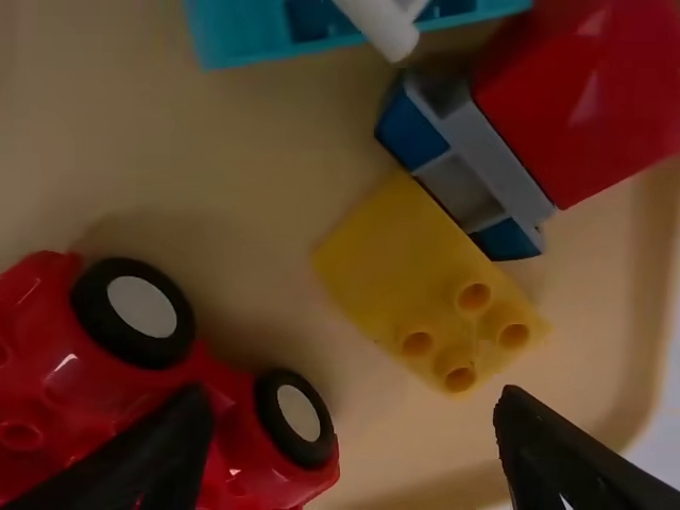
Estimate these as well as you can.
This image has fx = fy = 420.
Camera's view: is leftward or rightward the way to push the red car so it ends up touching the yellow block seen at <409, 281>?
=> Rightward.
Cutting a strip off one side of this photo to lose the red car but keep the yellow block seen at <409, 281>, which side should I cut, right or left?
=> Left.
